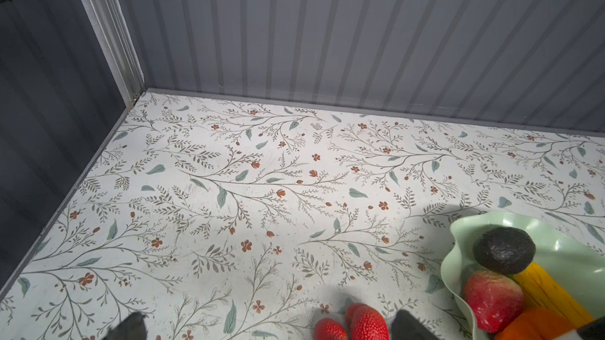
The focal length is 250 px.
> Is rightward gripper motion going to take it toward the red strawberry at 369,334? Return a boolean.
true
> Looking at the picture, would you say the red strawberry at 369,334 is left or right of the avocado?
left
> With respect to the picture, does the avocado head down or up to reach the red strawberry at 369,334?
down
